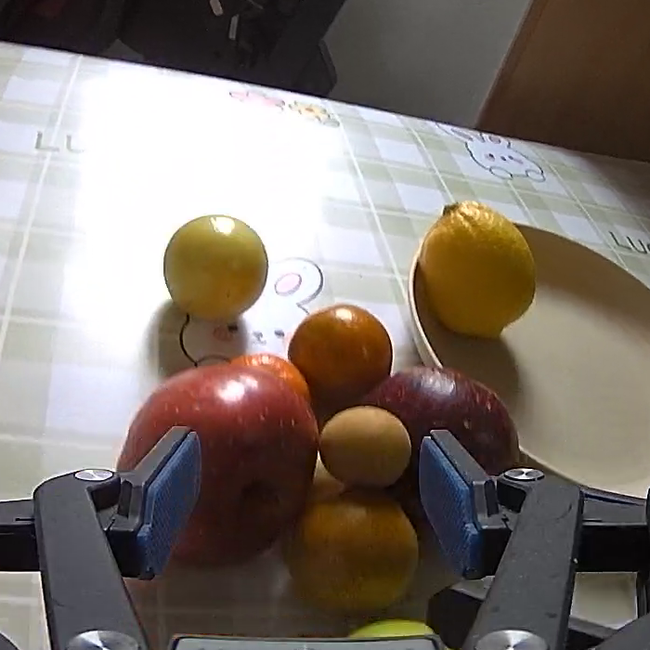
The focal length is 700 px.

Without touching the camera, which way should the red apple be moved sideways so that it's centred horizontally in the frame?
right

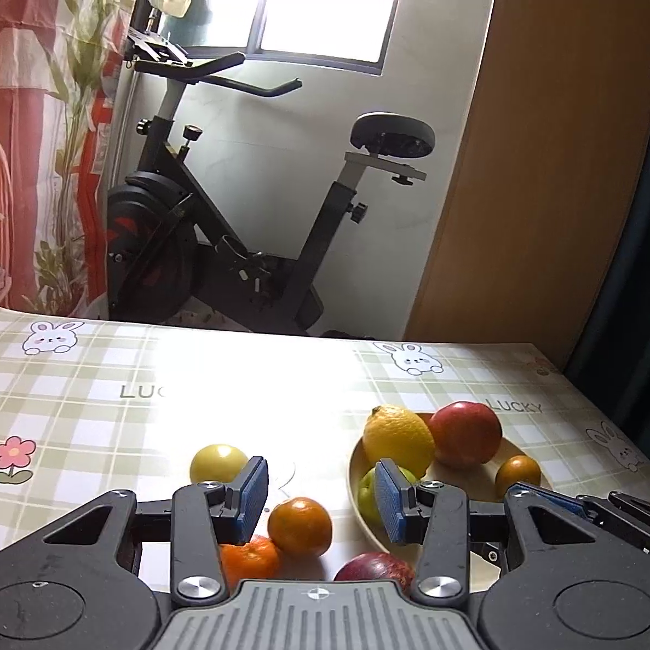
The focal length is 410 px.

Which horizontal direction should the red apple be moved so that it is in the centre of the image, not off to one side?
left

